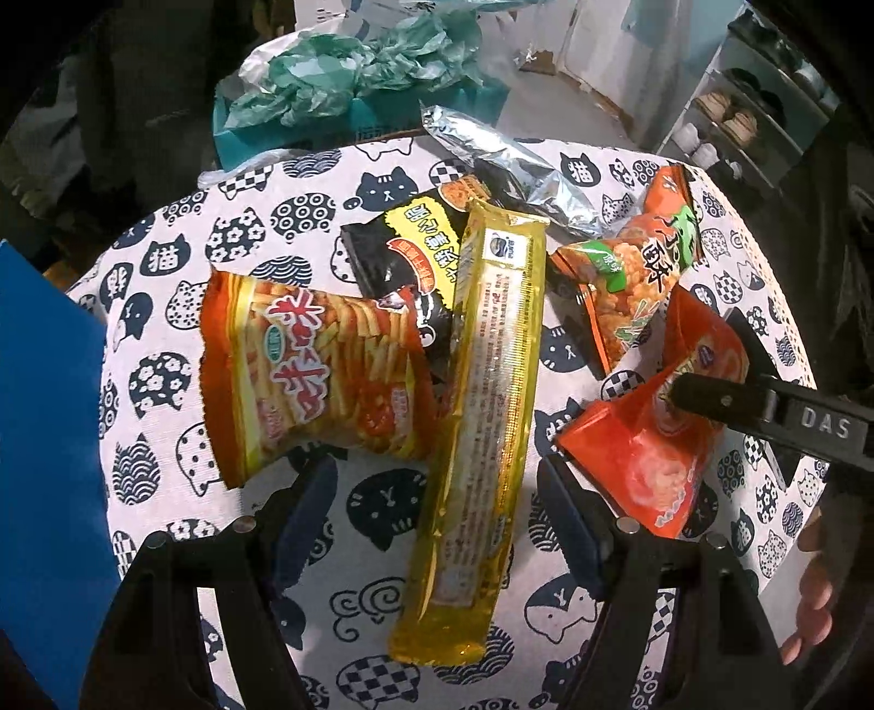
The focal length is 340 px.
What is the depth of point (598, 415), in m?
0.152
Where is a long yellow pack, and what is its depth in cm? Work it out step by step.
Position in the image: (486, 415)
Edge pixels: (441, 430), (527, 446)
Size in the image = sqrt((527 - 441)^2 + (446 - 430)^2) = 87 px
Physical size: about 3.2 cm
Depth = focal length * physical size / size in the image = 340 * 3.2 / 87 = 12.5 cm
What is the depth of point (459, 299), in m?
0.144
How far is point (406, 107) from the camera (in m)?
0.269
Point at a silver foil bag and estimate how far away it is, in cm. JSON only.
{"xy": [514, 164], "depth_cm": 17.6}
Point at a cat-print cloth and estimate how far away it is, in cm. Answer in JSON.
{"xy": [306, 208], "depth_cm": 18.1}
